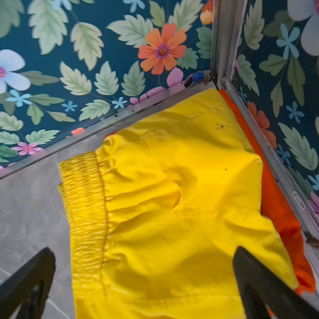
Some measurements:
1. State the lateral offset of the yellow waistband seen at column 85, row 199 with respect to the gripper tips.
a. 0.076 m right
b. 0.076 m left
b
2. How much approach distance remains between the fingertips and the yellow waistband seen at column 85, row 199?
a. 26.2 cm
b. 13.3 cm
b
